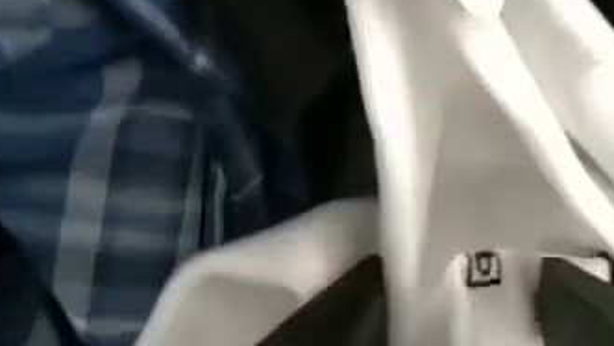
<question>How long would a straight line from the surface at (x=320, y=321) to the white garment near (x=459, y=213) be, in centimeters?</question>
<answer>3.2 centimeters.</answer>
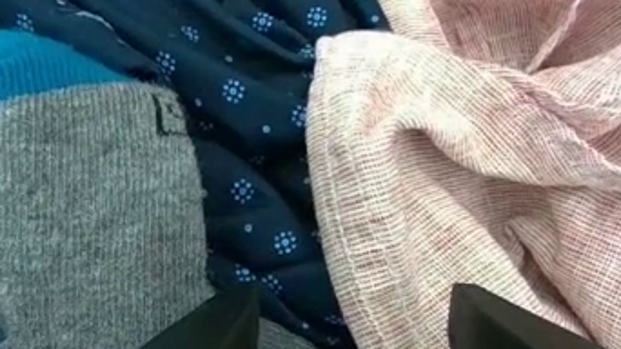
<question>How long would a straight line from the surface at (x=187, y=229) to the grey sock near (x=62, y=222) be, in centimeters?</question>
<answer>2.0 centimeters.</answer>
